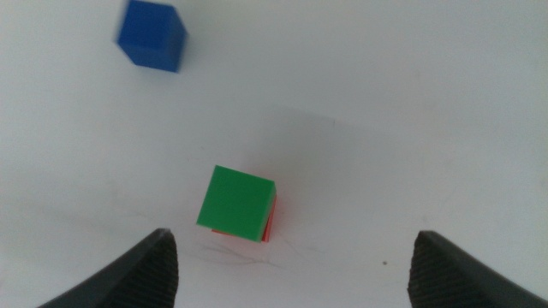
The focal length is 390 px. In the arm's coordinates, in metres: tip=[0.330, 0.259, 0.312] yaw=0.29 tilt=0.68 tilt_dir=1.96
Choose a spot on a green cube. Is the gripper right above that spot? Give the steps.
Green cube: at (241, 195)
Where the gripper would land: (301, 275)
Offset right in the image ≈ -0.046 m
Offset up in the image ≈ 0.058 m
Image right, in the arm's axes = (cos(yaw), sin(yaw)) = (cos(0.29), sin(0.29)) = (0.958, 0.286)
Image up, in the arm's axes = (-sin(yaw), cos(yaw)) = (-0.286, 0.958)
Move = offset right × image right + offset up × image up = -0.046 × (0.958, 0.286) + 0.058 × (-0.286, 0.958) = (-0.061, 0.042) m
Goal = tip + move = (0.330, 0.259) + (-0.061, 0.042) = (0.269, 0.301) m
Length of the move = √((-0.061)² + 0.042²) = 0.074 m
Lined up (within 0.02 m)? 0.074 ≥ 0.02, so no
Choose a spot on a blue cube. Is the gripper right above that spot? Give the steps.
Blue cube: at (152, 32)
Where the gripper would land: (301, 275)
Offset right in the image ≈ -0.151 m
Offset up in the image ≈ 0.238 m
Image right, in the arm's axes = (cos(yaw), sin(yaw)) = (cos(0.29), sin(0.29)) = (0.958, 0.286)
Image up, in the arm's axes = (-sin(yaw), cos(yaw)) = (-0.286, 0.958)
Move = offset right × image right + offset up × image up = -0.151 × (0.958, 0.286) + 0.238 × (-0.286, 0.958) = (-0.213, 0.185) m
Goal = tip + move = (0.330, 0.259) + (-0.213, 0.185) = (0.117, 0.444) m
Length of the move = √((-0.213)² + 0.185²) = 0.282 m
Lined up (within 0.02 m)? 0.282 ≥ 0.02, so no
